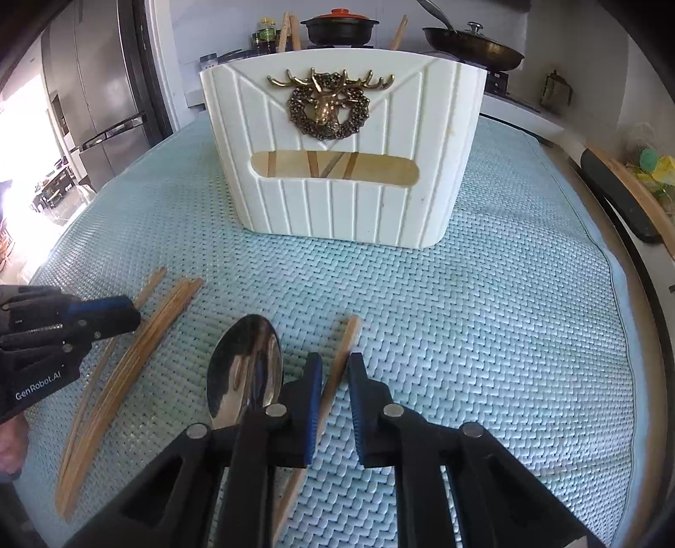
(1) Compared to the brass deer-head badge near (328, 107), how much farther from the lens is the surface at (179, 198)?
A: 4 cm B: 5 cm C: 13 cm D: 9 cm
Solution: C: 13 cm
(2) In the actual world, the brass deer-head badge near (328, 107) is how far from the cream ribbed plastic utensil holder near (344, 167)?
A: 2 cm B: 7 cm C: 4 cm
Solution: C: 4 cm
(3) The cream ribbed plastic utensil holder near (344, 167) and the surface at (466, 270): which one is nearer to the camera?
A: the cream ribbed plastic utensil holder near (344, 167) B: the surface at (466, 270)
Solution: A: the cream ribbed plastic utensil holder near (344, 167)
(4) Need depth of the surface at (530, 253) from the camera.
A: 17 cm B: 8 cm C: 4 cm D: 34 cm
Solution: A: 17 cm
